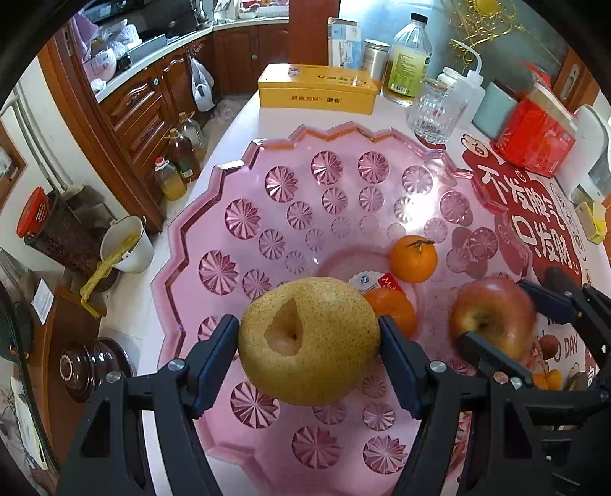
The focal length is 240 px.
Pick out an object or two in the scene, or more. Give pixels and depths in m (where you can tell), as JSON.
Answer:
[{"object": "yellow tin", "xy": [317, 90], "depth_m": 0.284}, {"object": "apple", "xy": [493, 317], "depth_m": 0.099}, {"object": "ribbed glass", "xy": [435, 111]}, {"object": "red packet", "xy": [535, 137]}, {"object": "pink cut-glass bowl", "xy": [244, 214]}, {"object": "yellow pear", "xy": [309, 343], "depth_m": 0.090}]

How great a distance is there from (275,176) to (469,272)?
18.4cm

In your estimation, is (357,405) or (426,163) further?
(426,163)

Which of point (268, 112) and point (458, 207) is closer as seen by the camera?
point (458, 207)

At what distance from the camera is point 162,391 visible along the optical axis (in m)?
0.055

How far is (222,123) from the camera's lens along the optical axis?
1.443m

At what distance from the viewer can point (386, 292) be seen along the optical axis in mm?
149

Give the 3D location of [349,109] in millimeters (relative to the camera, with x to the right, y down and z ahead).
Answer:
(71, -233, 309)

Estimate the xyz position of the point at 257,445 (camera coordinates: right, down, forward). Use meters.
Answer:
(-0.023, 0.094, 0.089)

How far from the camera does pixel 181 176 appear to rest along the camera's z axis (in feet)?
3.699

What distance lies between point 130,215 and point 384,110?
1106 mm

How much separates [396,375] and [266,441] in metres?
0.075

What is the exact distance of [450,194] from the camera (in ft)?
0.590

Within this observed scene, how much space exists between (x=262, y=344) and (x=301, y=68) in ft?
1.351

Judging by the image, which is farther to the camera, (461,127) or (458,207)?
(461,127)

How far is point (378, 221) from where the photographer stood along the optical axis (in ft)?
0.666

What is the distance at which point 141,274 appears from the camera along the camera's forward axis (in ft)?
3.099

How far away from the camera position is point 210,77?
1165 millimetres
